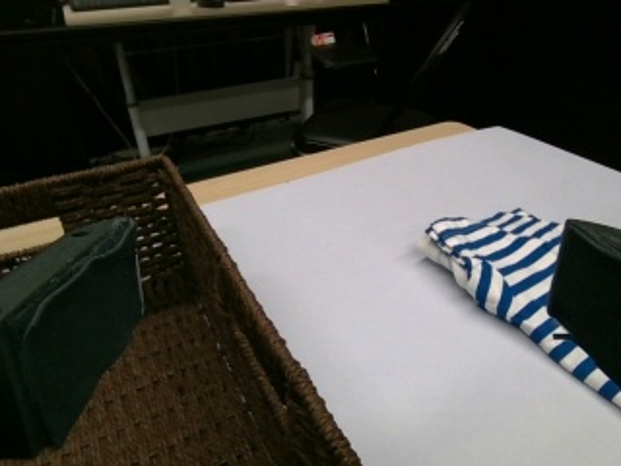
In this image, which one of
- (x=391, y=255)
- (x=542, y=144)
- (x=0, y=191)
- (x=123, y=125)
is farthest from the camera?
(x=123, y=125)

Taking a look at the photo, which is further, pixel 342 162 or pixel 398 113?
pixel 398 113

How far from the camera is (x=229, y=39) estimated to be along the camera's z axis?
1.869 m

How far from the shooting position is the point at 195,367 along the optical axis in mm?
304

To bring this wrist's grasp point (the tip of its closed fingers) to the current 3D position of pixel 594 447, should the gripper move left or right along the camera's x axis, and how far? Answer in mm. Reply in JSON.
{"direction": "right", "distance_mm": 165}

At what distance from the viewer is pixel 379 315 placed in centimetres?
35.2

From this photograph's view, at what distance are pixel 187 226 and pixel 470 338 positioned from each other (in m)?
0.234

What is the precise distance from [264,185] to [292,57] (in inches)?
65.65

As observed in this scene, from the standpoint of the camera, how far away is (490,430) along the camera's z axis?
0.877 feet

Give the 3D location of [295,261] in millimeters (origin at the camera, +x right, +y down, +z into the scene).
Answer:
(-14, 28, 414)

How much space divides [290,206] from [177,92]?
1577 millimetres

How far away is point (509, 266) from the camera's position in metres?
0.362

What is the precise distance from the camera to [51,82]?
1452 mm

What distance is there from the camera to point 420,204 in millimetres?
496

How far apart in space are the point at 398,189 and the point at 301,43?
1.524 m

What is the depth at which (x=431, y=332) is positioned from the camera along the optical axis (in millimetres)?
335

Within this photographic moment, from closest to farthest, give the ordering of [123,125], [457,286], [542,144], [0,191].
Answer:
1. [0,191]
2. [457,286]
3. [542,144]
4. [123,125]

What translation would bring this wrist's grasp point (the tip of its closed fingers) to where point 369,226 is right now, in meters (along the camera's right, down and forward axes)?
(0.053, -0.009, 0.349)

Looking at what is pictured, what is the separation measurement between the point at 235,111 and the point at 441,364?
1716 millimetres

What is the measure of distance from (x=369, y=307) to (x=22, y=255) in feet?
0.897

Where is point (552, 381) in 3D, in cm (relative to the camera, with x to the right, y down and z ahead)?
(17.3, 10.6, 29.5)

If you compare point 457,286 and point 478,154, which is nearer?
point 457,286

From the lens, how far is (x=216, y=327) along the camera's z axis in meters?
0.313

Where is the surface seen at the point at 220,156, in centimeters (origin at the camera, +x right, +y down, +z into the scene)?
(-45.5, -38.8, 214.2)

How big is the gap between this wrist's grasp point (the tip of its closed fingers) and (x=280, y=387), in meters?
0.094

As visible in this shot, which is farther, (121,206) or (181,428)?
(121,206)

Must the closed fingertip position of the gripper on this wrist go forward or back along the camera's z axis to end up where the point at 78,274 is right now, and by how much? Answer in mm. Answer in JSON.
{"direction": "back", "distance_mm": 41}
